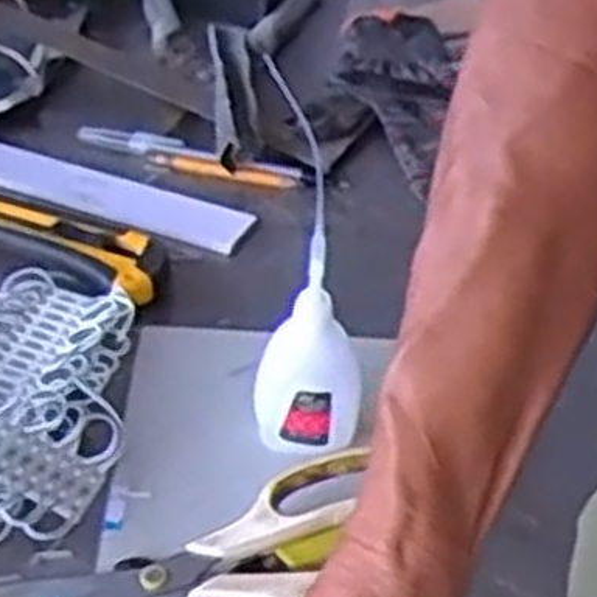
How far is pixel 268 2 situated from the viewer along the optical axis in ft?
2.718

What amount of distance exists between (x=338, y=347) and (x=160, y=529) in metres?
0.107

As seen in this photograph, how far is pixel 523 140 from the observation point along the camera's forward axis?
1.231 ft

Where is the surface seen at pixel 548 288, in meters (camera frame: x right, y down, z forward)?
(0.075, -0.003, 0.370)

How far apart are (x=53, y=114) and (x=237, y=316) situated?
0.668 ft

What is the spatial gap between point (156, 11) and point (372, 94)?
0.540ft

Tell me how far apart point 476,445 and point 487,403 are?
13 millimetres

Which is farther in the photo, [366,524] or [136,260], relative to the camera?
[136,260]

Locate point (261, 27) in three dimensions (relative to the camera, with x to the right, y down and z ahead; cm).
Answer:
(-2.3, -17.3, 81.5)

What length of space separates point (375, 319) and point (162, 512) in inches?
6.04

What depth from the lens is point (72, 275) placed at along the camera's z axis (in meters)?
0.613

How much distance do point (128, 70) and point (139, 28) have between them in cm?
5.0

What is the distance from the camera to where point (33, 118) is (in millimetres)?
737

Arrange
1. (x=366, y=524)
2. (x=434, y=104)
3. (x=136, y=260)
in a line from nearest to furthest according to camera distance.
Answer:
(x=366, y=524)
(x=136, y=260)
(x=434, y=104)

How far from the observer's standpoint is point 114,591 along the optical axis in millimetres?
478

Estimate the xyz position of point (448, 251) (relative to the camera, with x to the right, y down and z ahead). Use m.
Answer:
(0.045, -0.014, 0.373)

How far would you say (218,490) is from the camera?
0.537 meters

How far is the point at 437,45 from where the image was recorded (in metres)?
0.823

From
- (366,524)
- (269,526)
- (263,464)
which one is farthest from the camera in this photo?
(263,464)

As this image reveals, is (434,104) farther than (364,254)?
Yes

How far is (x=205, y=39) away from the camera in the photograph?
2.581 ft

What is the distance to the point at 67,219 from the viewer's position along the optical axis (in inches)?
25.42

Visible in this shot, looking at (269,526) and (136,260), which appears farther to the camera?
(136,260)
